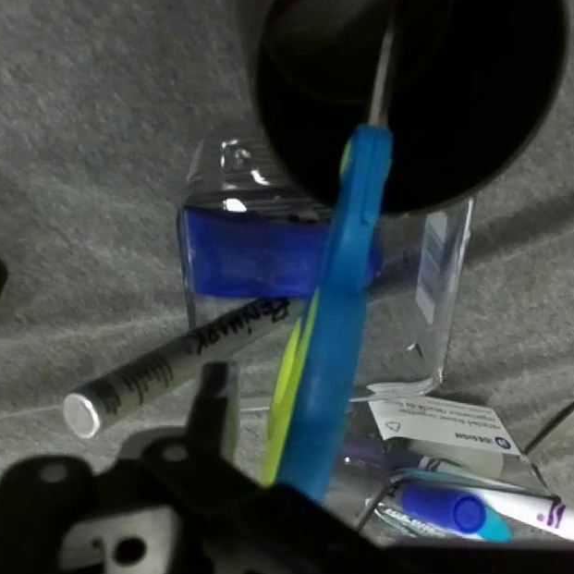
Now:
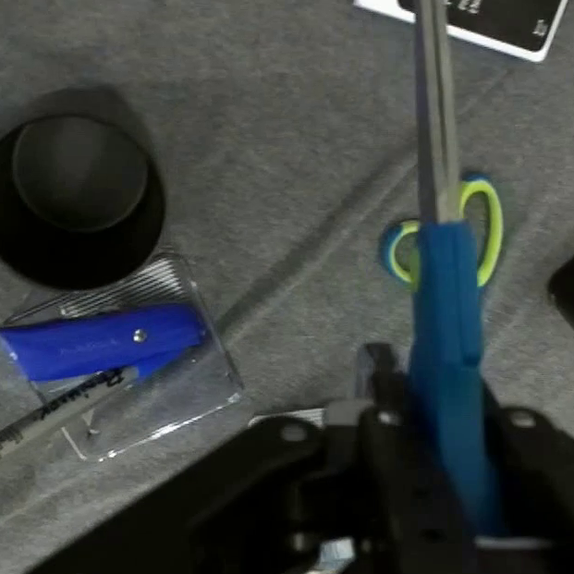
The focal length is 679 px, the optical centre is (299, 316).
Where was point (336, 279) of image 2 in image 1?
[554, 262]
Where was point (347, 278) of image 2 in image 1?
[566, 265]
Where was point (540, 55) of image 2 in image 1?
out of view
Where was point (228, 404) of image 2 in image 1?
hidden
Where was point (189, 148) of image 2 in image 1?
hidden
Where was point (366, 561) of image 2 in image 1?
on the gripper
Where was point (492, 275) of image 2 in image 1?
out of view
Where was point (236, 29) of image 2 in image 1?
out of view
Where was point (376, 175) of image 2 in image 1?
out of view
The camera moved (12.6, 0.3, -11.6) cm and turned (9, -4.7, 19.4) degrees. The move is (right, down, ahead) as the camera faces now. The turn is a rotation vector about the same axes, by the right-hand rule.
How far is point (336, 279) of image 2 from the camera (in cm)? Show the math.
Same point in image 1: (554, 262)
Lens distortion: small
With the camera's turn undone = (554, 262) rotated by (-9, 4.7, -19.4) degrees = (600, 274)
Disparity in x = 600 − 336 = 264 px
Pixels from centre = 600 − 299 = 301 px
Depth = (focal length × move right − pixels from centre × move ahead) / disparity = (679 × 12.6 − 301 × (-11.6)) / 264 = (8555.4 − (-3491.6)) / 264 = 12047 / 264 = 45.6 cm
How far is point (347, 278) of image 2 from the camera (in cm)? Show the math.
Same point in image 1: (566, 265)
Lens distortion: small
With the camera's turn undone = (566, 265) rotated by (-9, 4.7, -19.4) degrees = (613, 272)
Disparity in x = 613 − 347 = 266 px
Pixels from centre = 613 − 299 = 314 px
Depth = (focal length × move right − pixels from centre × move ahead) / disparity = (679 × 12.6 − 314 × (-11.6)) / 266 = (8555.4 − (-3642.4)) / 266 = 12197.8 / 266 = 45.9 cm
